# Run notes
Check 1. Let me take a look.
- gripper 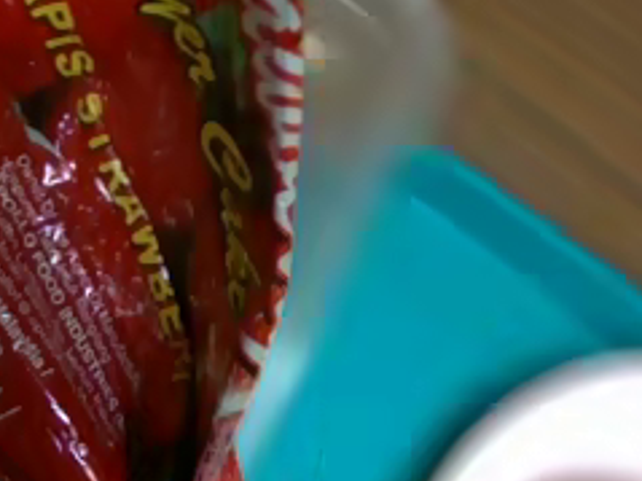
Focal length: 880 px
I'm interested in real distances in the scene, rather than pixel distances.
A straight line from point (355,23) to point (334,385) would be 124 mm long.
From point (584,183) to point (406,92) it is 73 mm.
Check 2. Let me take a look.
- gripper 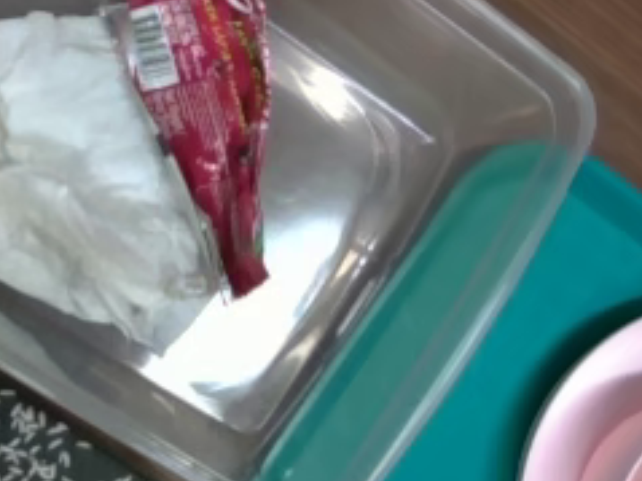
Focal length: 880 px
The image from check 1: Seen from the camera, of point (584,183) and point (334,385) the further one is point (584,183).
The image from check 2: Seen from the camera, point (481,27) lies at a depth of 313 mm.
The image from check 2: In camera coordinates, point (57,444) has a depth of 363 mm.
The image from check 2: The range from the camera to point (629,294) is 438 mm.
